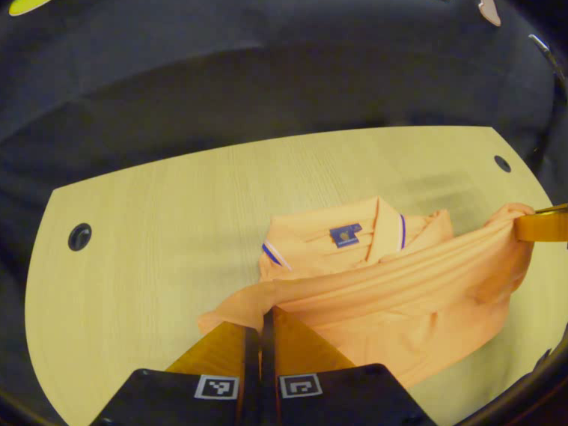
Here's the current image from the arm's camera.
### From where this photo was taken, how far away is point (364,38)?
Estimated at 26.2 cm.

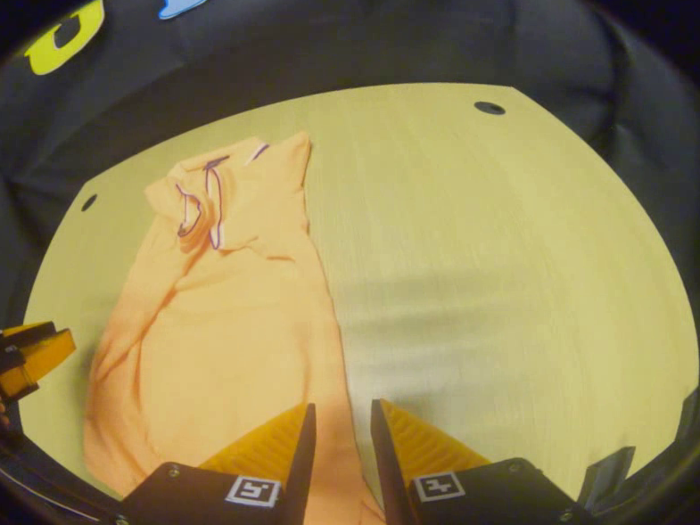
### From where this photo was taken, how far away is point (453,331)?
Estimated at 18.6 cm.

